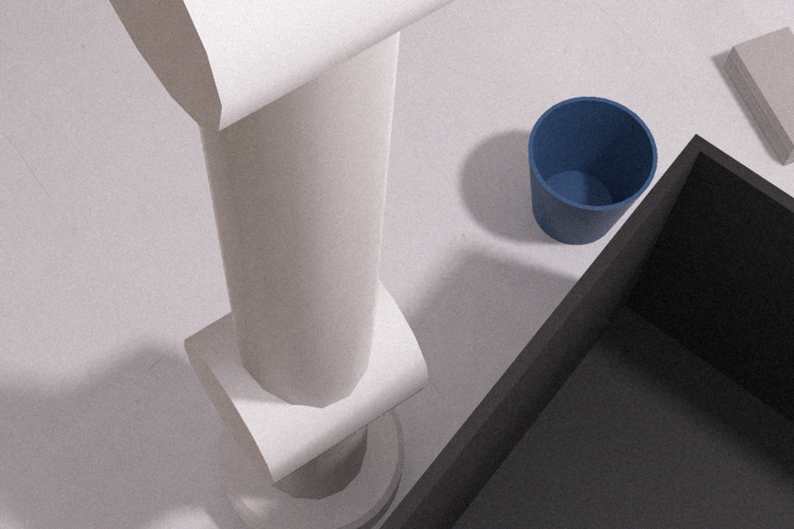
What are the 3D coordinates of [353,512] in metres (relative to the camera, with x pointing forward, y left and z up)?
(0.842, 0.027, -0.153)

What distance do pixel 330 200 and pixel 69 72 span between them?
58.6 cm

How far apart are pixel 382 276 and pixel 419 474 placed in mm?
143

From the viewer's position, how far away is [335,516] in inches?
33.11

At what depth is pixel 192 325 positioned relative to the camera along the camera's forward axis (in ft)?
3.04

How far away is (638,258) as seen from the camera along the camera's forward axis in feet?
2.69

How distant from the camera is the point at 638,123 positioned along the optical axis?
0.91 metres

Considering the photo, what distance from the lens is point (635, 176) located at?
0.93 m

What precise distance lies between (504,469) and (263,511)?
161 millimetres

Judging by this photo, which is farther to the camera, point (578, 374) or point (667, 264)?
point (578, 374)

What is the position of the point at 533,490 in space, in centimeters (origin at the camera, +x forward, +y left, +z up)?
(88.5, -8.9, -14.6)

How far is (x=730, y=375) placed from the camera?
918 millimetres

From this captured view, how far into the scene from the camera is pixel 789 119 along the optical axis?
97.9 cm

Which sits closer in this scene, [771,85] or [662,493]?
[662,493]

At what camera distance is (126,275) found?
37.03 inches

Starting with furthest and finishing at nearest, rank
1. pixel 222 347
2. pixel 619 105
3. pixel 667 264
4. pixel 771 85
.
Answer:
pixel 771 85
pixel 619 105
pixel 667 264
pixel 222 347

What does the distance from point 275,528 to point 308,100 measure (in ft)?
1.57
